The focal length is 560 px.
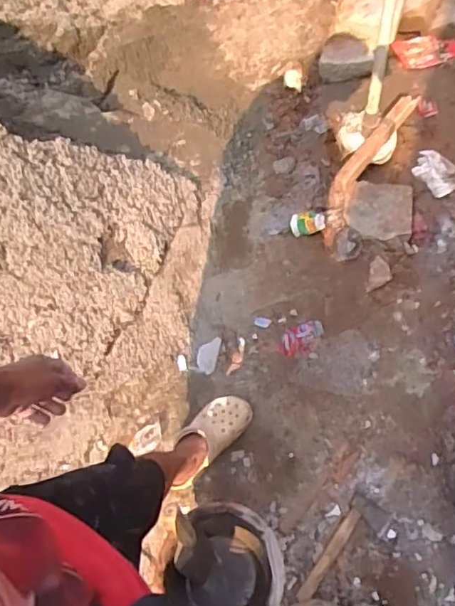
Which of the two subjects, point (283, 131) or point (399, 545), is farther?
point (283, 131)

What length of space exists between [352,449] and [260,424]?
22.6 centimetres

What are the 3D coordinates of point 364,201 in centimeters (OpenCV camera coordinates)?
(37.7, -27.9, 150.4)

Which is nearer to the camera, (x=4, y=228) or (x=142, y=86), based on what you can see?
(x=4, y=228)

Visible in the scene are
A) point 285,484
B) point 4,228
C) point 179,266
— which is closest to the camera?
point 4,228

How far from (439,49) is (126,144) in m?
1.051

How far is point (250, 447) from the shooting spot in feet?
4.370

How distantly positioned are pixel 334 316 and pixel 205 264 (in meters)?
0.370

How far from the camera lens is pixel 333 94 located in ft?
5.508

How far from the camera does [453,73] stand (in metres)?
1.685

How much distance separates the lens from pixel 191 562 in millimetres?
1144

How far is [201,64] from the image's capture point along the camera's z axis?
5.781 feet

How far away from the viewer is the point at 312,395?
139.8cm

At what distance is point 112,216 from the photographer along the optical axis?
4.385ft

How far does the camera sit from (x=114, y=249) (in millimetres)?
1344

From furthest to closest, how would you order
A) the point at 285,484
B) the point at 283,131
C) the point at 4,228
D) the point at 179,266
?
the point at 283,131 → the point at 179,266 → the point at 285,484 → the point at 4,228

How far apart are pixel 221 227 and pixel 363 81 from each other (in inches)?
25.72

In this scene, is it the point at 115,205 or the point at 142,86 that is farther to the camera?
the point at 142,86

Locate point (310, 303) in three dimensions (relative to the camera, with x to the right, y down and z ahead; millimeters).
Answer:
(224, 1, 1482)

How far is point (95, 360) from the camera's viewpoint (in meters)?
1.320

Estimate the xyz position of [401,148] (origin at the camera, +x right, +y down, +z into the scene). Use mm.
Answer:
(521, -462, 1618)

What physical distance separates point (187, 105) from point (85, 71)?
1.188ft

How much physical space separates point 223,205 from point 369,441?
738mm
